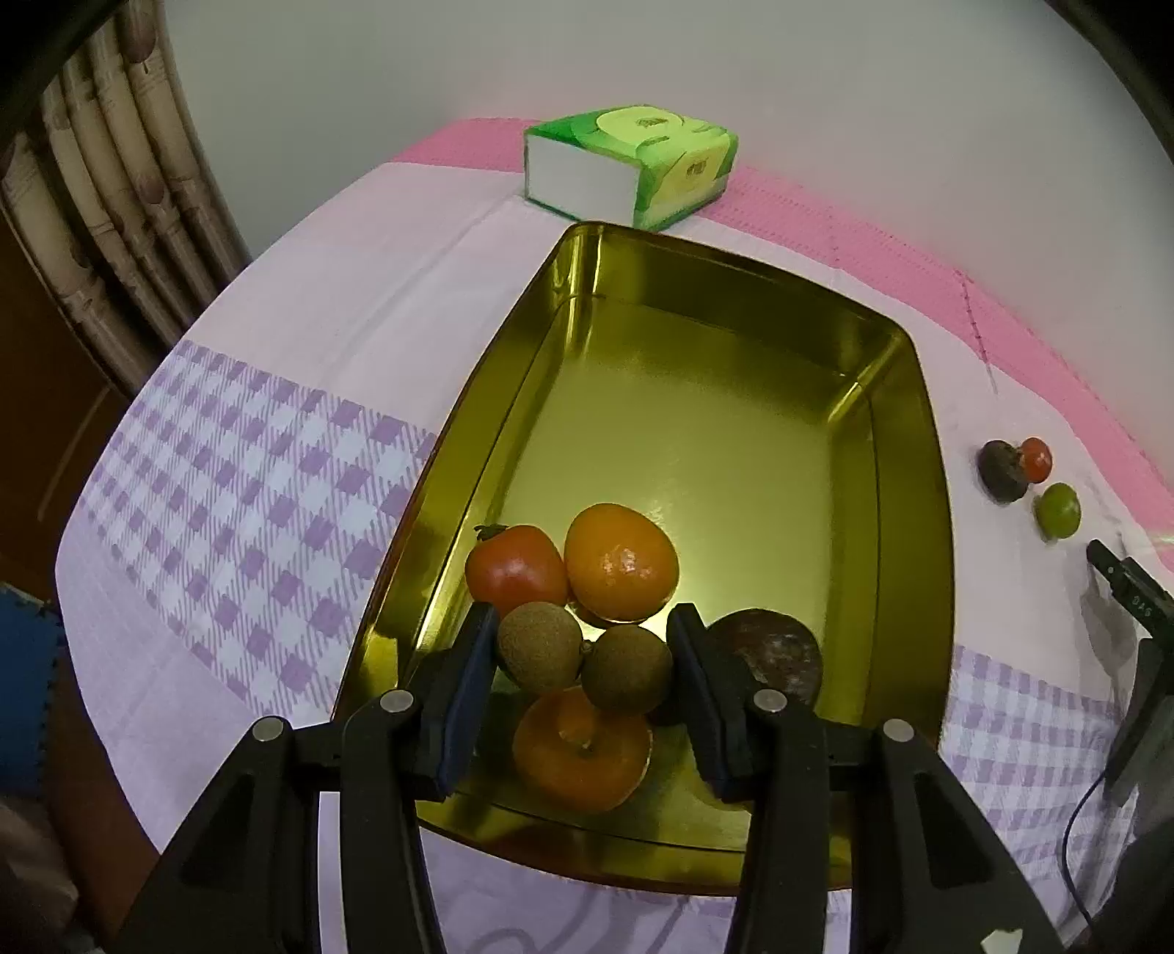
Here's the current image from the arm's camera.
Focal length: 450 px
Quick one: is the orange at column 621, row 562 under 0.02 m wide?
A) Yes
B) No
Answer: B)
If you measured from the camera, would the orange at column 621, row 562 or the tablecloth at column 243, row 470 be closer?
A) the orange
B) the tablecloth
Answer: A)
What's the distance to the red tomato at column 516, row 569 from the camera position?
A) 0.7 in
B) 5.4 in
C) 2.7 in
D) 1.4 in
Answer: B)
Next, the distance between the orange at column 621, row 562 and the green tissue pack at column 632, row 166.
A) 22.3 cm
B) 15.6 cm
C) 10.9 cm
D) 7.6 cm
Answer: A)
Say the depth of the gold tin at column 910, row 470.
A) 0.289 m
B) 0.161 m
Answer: B)
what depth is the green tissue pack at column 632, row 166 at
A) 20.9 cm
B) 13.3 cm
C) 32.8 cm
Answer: A)
